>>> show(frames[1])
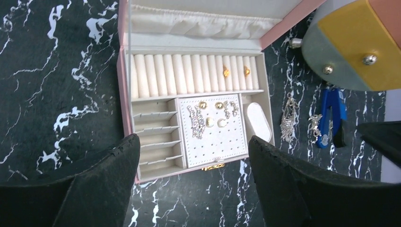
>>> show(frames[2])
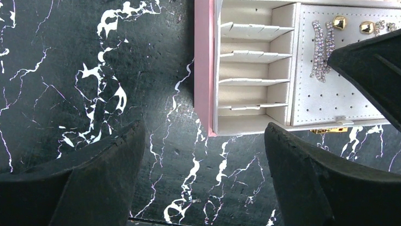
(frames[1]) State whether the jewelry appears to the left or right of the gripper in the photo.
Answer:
right
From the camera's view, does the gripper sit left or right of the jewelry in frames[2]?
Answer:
left
